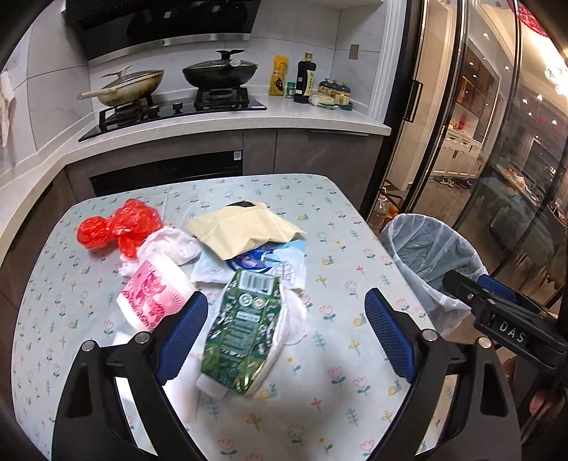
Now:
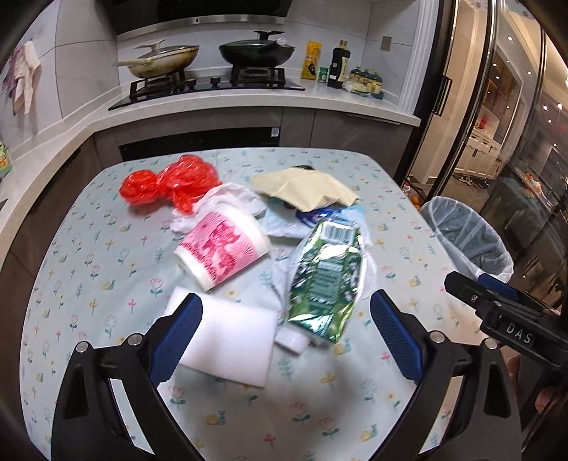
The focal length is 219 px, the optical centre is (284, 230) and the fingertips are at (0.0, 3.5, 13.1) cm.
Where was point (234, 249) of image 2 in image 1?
[161, 298]
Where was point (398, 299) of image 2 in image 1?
[337, 341]
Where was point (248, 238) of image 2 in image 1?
[174, 288]
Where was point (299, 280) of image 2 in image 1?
[215, 331]
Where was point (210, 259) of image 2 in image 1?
[141, 308]
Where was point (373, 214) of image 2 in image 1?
[318, 245]
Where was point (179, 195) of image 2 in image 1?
[124, 241]
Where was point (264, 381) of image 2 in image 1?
[191, 418]
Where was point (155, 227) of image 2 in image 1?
[109, 270]
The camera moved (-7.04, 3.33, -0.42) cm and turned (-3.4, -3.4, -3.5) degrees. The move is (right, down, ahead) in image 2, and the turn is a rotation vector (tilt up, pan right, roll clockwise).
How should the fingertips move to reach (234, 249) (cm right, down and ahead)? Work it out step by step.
Same point in image 1: (161, 298)
Lens distortion: too large to triangulate
Depth ≈ 20.9 cm
Right of the camera = (x - centre x) * depth / focal length = (234 - 284) * 20.9 / 219 = -4.8 cm
Down from the camera = (y - centre y) * depth / focal length = (249 - 230) * 20.9 / 219 = 1.8 cm
From the fingertips = (right, down, depth) - fingertips = (-4.8, 1.8, 20.9) - (0.0, 3.5, 13.1) = (-4.8, -1.7, 7.8) cm
Would the fingertips close on that exact spot? no
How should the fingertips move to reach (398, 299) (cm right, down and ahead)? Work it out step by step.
Same point in image 1: (337, 341)
Lens distortion: too large to triangulate
Depth ≈ 22.3 cm
Right of the camera ≈ 13.3 cm
Down from the camera ≈ 8.1 cm
From the fingertips = (right, down, depth) - fingertips = (13.3, 8.1, 22.3) - (0.0, 3.5, 13.1) = (13.3, 4.6, 9.2) cm
Would the fingertips close on that exact spot? no
